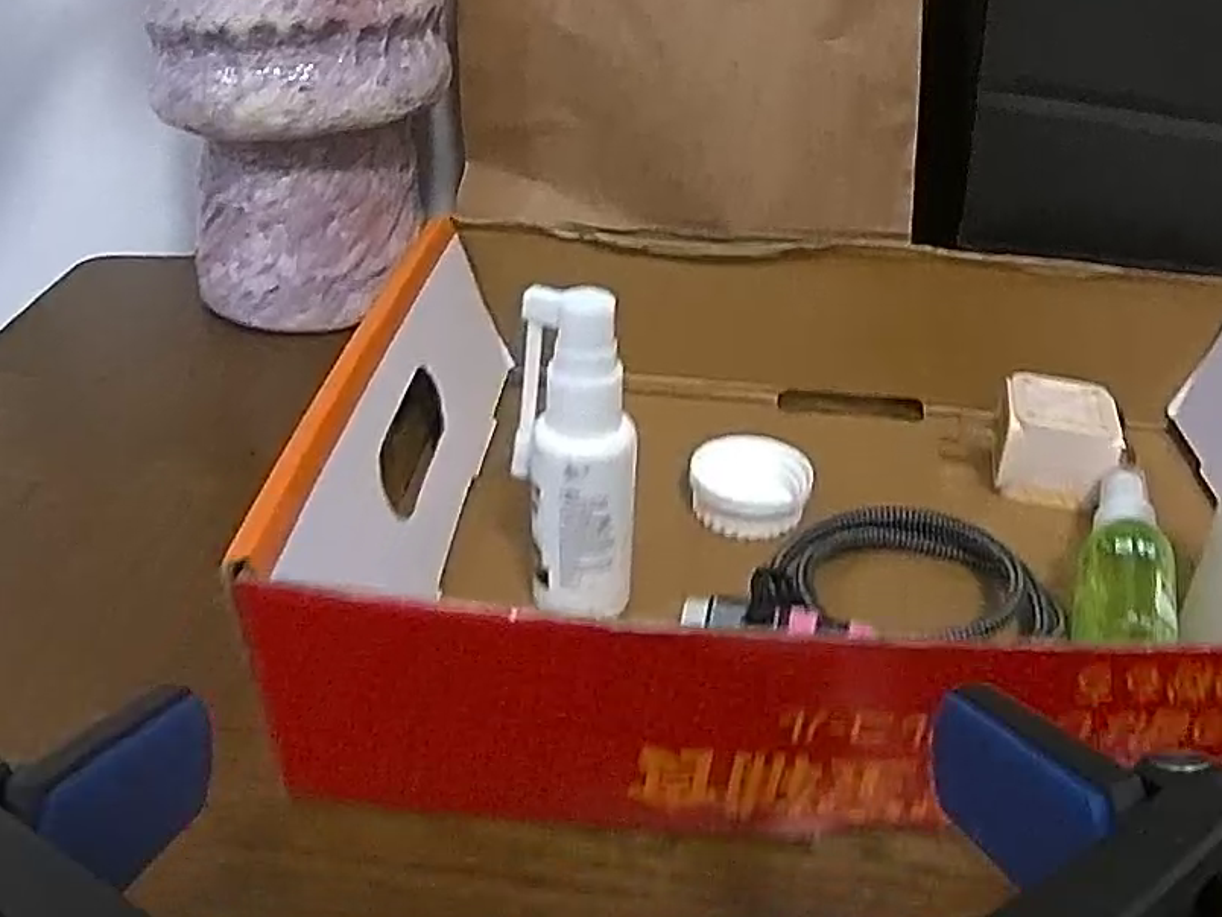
A snug case is made for the white round lid and another for the cardboard box at (415, 679). Which case should the gripper reach for to store the cardboard box at (415, 679), the bigger box or the smaller box? -> the bigger box
Which should you avoid if you want the larger object, the white round lid or the cardboard box at (415, 679)? -> the white round lid
